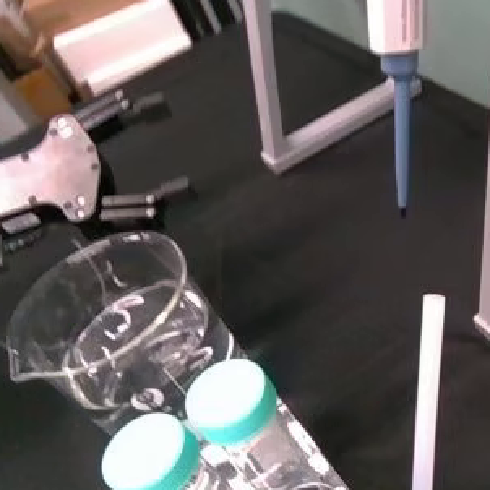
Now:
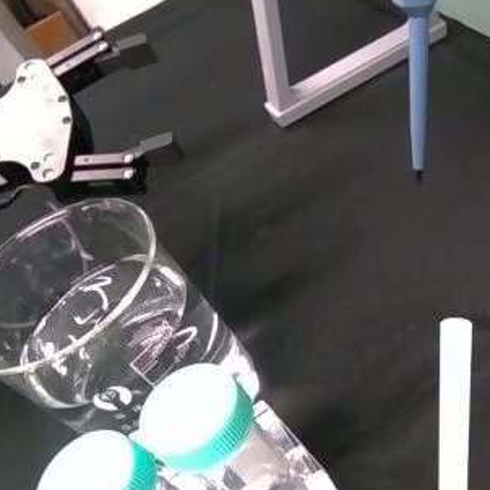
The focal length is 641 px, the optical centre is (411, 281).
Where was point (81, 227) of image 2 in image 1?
[118, 257]
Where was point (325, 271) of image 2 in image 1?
[320, 298]
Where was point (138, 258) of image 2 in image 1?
[168, 283]
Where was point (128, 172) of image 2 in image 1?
[150, 211]
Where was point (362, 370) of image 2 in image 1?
[356, 380]
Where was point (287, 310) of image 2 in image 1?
[288, 332]
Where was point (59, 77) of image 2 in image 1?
[87, 130]
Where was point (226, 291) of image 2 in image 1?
[233, 316]
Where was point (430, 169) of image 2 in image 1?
[411, 207]
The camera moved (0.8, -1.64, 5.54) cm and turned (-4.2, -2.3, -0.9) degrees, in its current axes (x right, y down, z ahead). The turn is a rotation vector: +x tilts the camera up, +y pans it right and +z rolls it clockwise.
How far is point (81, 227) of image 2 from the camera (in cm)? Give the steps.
In image 1: (118, 257)
Lens distortion: small
Without the rotation = (118, 257) rotated by (4.2, 2.3, 0.9) degrees = (148, 206)
Parallax in x = 148 − 81 = 67 px
Pixels from centre = 148 − 411 = -263 px
Depth = (focal length × move right − pixels from centre × move ahead) ÷ parallax = (641 × 0.8 − (-263) × 5.54) ÷ 67 = (512.8 − (-1457.02)) ÷ 67 = 1969.82 ÷ 67 = 29.4 cm
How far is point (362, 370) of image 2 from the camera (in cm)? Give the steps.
In image 1: (356, 380)
Lens distortion: small
Without the rotation = (356, 380) rotated by (4.2, 2.3, 0.9) degrees = (381, 331)
Parallax in y = 331 − 370 = -39 px
Pixels from centre = 331 − 281 = 50 px
Depth = (focal length × move down − pixels from centre × move ahead) ÷ parallax = (641 × (-1.64) − 50 × 5.54) ÷ (-39) = (-1051.24 − 277) ÷ (-39) = -1328.24 ÷ (-39) = 34.1 cm
